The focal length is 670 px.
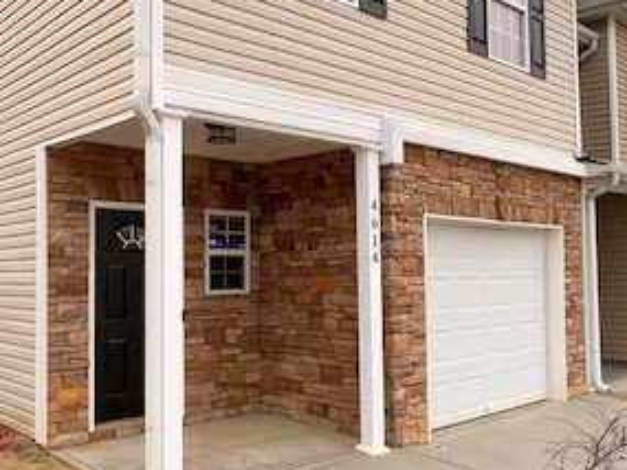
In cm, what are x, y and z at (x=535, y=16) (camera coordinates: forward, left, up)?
(916, -304, 303)

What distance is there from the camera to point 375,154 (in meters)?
6.50

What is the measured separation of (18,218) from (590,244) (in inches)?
301

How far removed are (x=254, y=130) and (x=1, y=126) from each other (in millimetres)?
3064

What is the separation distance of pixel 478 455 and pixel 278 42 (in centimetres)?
428

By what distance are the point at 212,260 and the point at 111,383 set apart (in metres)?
1.72

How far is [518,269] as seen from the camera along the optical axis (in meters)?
8.67

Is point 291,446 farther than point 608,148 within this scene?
No

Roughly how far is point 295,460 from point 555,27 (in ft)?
23.4

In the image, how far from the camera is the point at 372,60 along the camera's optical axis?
6.62 m

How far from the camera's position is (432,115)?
7.29 meters

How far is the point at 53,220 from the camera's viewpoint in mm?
6324

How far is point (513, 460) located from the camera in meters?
6.45

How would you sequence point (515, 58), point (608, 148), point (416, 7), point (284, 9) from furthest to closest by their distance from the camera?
point (608, 148)
point (515, 58)
point (416, 7)
point (284, 9)

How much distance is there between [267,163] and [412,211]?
6.39ft

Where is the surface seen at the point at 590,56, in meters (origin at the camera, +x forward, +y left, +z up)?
(11.50, -4.73, 3.09)

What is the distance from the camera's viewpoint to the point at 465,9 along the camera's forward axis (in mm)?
7869

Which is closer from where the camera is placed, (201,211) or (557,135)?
(201,211)

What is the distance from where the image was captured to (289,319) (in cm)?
759

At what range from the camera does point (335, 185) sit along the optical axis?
7.04 metres

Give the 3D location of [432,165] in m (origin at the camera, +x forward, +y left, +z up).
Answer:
(7.16, -1.26, 0.76)

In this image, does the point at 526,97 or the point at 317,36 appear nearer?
the point at 317,36

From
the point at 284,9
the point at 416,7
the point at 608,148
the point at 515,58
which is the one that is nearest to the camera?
the point at 284,9
